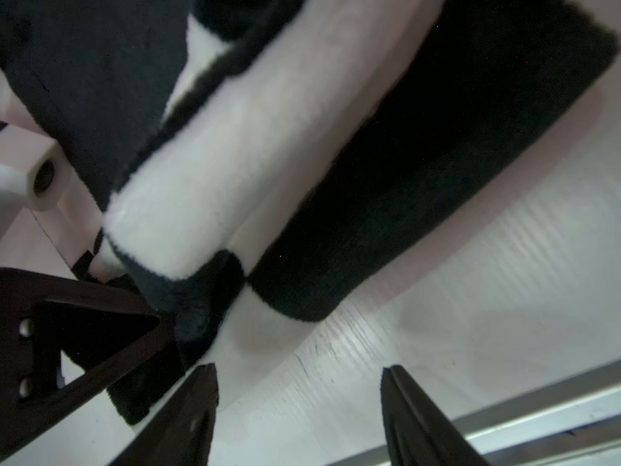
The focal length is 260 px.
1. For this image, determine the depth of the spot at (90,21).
It's roughly 5.6 in from the lens.
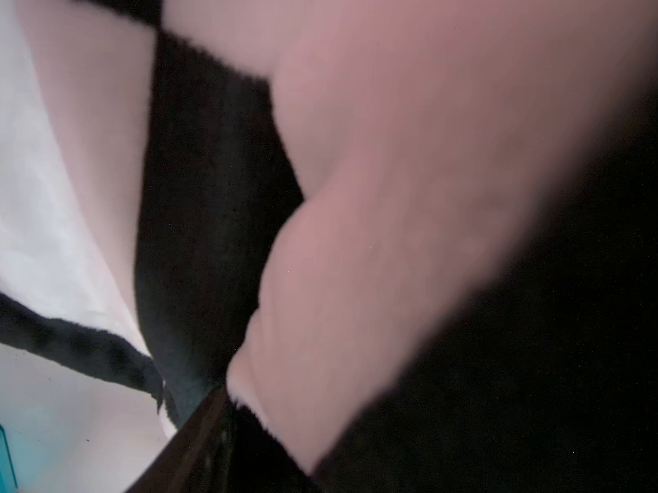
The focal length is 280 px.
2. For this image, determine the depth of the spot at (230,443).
It's roughly 3.3 in from the lens.
